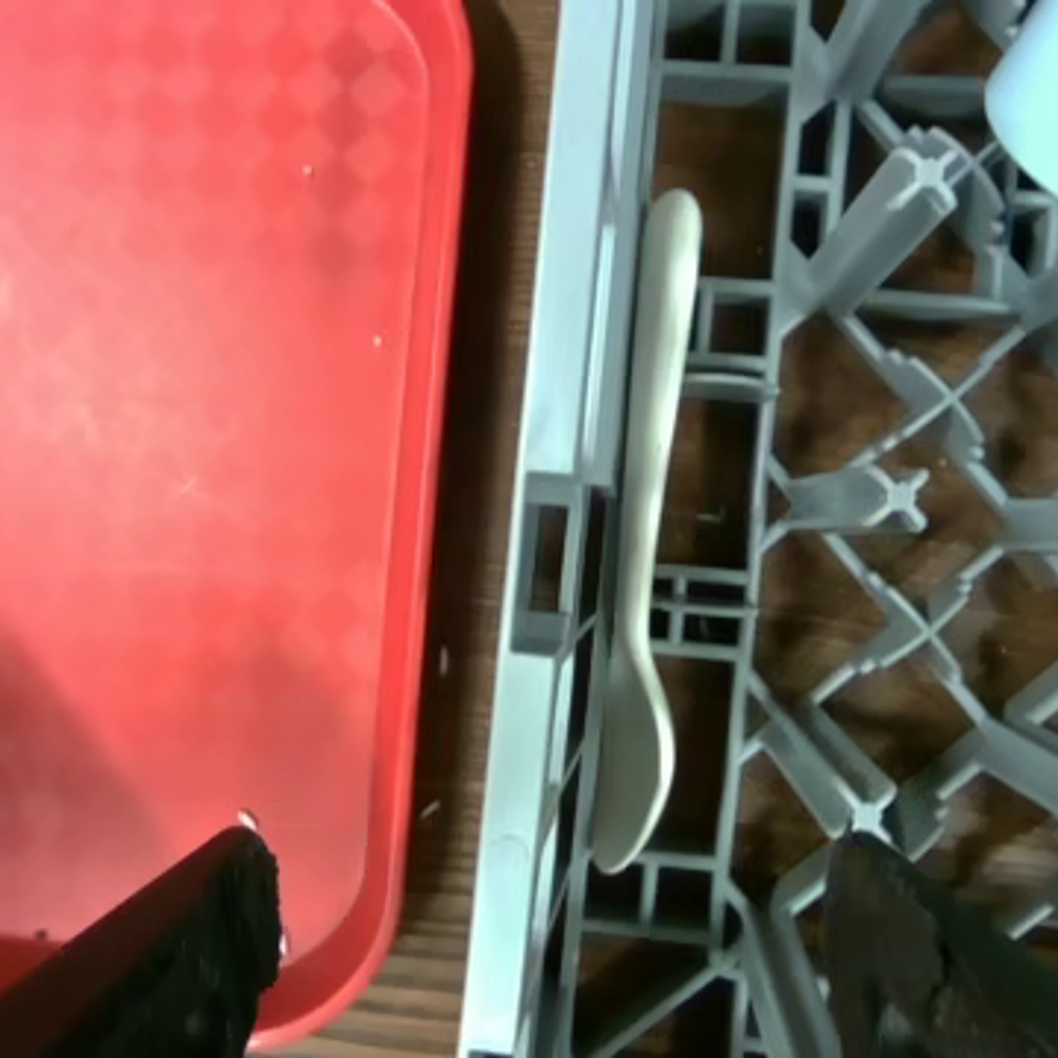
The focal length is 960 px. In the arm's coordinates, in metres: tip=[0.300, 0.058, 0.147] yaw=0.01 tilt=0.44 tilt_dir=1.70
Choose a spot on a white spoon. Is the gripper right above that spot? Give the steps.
White spoon: pixel (636, 721)
Going straight down, the gripper lands at: (568, 749)
Gap right in the picture: about 0.013 m
Gap up in the picture: about -0.009 m, ignoring height (the point only appears above the landing spot because of the viewpoint)
Picture right, in the arm's axes = (cos(yaw), sin(yaw)) = (cos(0.01), sin(0.01)) = (1.000, 0.010)
Picture up, in the arm's axes = (-sin(yaw), cos(yaw)) = (-0.010, 1.000)
Move = gap right * picture right + gap up * picture up = 0.013 * (1.000, 0.010) + (-0.009) * (-0.010, 1.000) = (0.013, -0.009) m
Goal = tip + move = (0.300, 0.058) + (0.013, -0.009) = (0.313, 0.049) m
Distance to move = sqrt(0.013^2 + (-0.009)^2) = 0.016 m
Lined up (within 0.02 m)? 0.016 < 0.02, so yes
